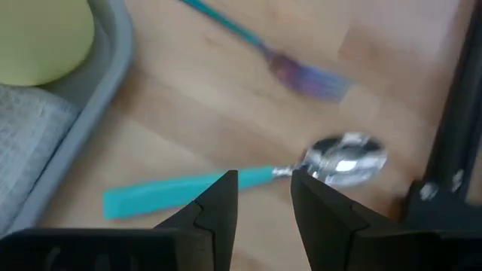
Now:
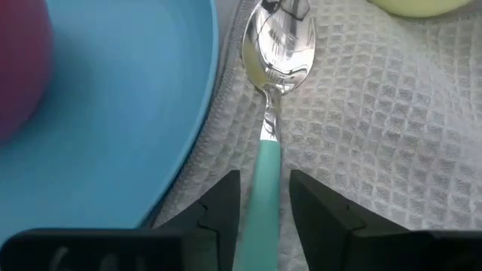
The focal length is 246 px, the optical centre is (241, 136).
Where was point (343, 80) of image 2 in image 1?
out of view
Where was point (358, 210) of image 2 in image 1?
on the gripper
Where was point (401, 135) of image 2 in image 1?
out of view
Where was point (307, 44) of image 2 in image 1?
out of view
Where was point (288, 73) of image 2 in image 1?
out of view
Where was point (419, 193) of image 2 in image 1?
out of view
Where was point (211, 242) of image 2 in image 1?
on the gripper
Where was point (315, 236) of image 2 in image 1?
on the gripper
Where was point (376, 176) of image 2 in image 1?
out of view
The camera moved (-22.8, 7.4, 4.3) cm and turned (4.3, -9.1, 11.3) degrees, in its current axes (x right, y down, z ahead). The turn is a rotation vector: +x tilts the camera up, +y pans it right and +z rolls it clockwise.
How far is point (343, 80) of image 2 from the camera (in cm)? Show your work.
In image 1: out of view, so can't triangulate
Estimated depth ≈ 12.8 cm
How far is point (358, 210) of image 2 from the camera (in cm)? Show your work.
In image 1: it moves with the camera, so can't triangulate
Estimated depth ≈ 6.9 cm
